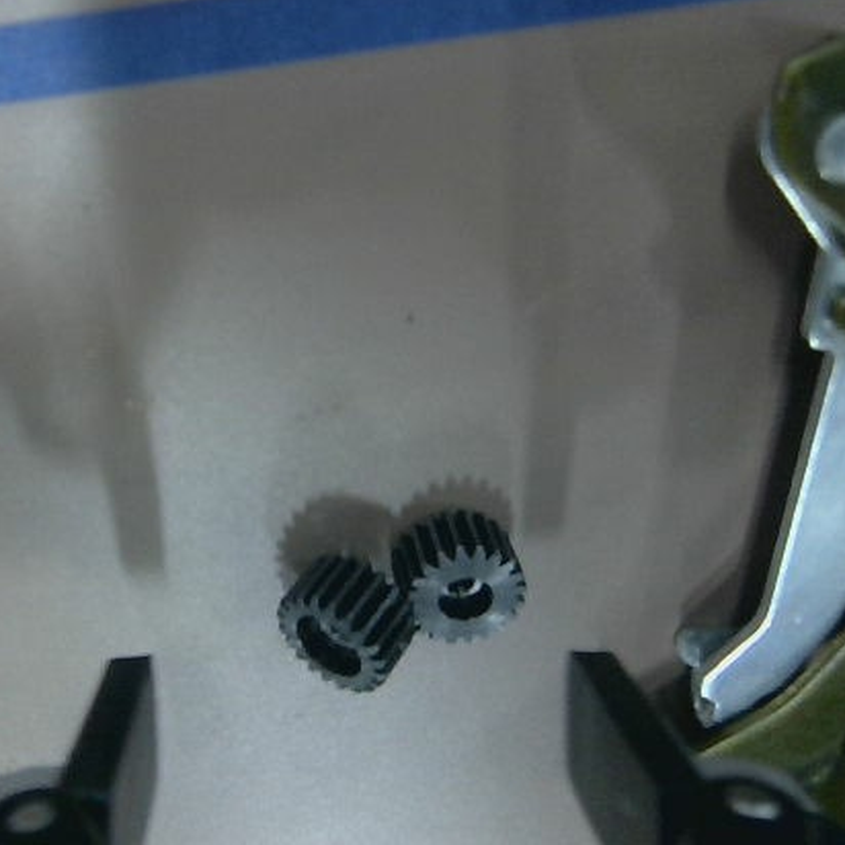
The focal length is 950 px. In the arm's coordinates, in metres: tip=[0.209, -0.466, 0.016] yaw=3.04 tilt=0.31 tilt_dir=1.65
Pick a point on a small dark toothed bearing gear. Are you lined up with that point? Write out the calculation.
Small dark toothed bearing gear: pixel (345, 618)
Where the gripper would land: (356, 685)
Offset right in the image ≈ -0.001 m
Offset up in the image ≈ 0.014 m
Image right, in the arm's axes = (cos(yaw), sin(yaw)) = (cos(3.04), sin(3.04)) = (-0.995, 0.101)
Image up, in the arm's axes = (-sin(yaw), cos(yaw)) = (-0.101, -0.995)
Move = offset right · image right + offset up · image up = -0.001 · (-0.995, 0.101) + 0.014 · (-0.101, -0.995) = (0.000, -0.014) m
Goal = tip + move = (0.209, -0.466) + (0.000, -0.014) = (0.209, -0.480) m
Distance to move = √(0.000² + (-0.014)²) = 0.014 m
Lined up (within 0.02 m)? 0.014 < 0.02, so yes
